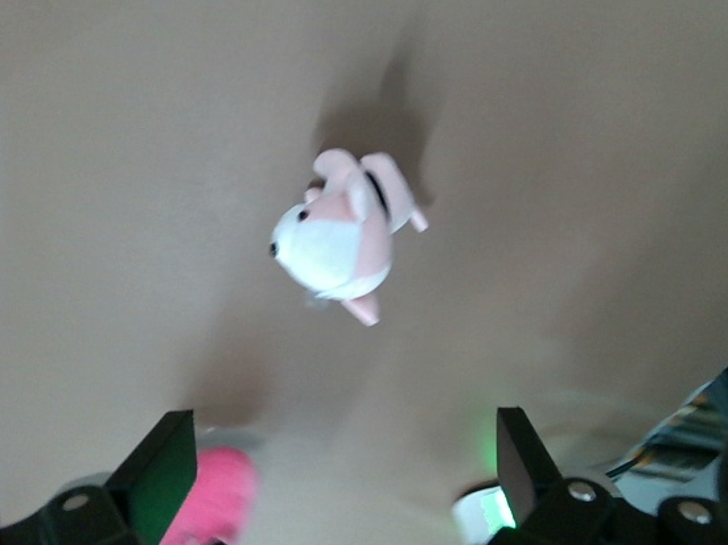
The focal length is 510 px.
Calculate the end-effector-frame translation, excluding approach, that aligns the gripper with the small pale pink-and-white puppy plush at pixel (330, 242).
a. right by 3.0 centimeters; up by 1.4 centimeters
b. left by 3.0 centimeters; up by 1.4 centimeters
b
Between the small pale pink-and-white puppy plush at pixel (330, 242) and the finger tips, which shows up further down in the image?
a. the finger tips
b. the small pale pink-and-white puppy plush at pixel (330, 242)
a
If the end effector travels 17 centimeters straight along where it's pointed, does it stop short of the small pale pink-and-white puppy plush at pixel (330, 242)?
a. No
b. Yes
b
